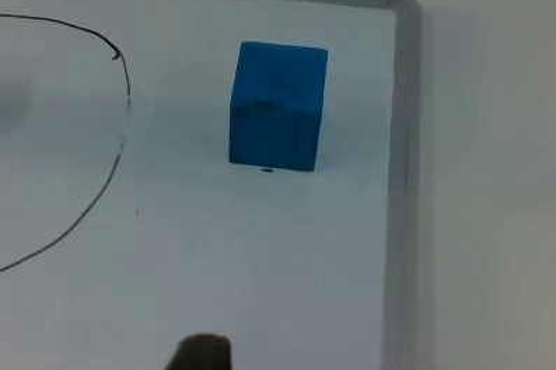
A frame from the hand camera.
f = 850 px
the blue cube grip opening = 0.048 meters.
the blue cube size along longest axis = 0.071 meters.
distance from camera to the blue cube = 0.445 meters.
